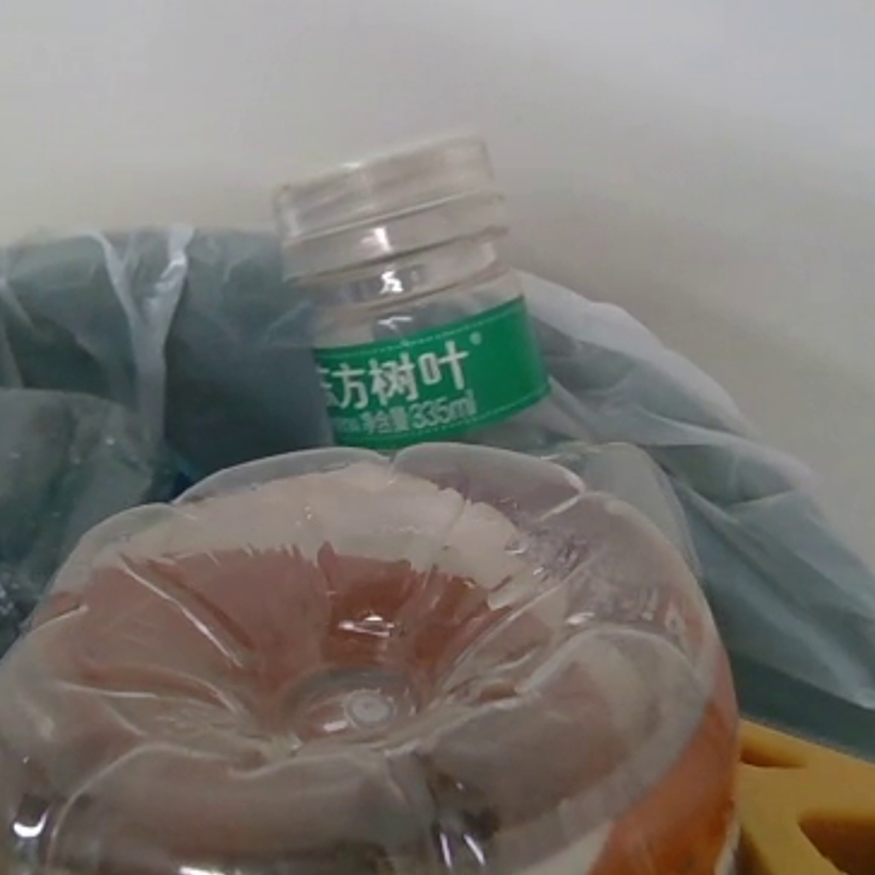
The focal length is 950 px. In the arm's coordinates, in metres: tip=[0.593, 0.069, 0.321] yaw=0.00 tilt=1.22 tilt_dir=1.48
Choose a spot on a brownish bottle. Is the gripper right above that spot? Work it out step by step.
Brownish bottle: pixel (330, 734)
Where the gripper would land: (378, 753)
Offset right in the picture ~ -0.009 m
Offset up in the picture ~ -0.010 m (measured parallel to the ground, though from here the point appears above the landing spot)
Picture right, in the arm's axes = (cos(yaw), sin(yaw)) = (cos(0.00), sin(0.00)) = (1.000, 0.000)
Picture up, in the arm's axes = (-sin(yaw), cos(yaw)) = (0.000, 1.000)
Move = offset right * picture right + offset up * picture up = -0.009 * (1.000, 0.000) + (-0.010) * (0.000, 1.000) = (-0.009, -0.010) m
New position = tip + move = (0.593, 0.069) + (-0.009, -0.010) = (0.584, 0.059) m
Length of the move = sqrt((-0.009)**2 + (-0.010)**2) = 0.013 m
Lined up (within 0.02 m)? 0.013 < 0.02, so yes
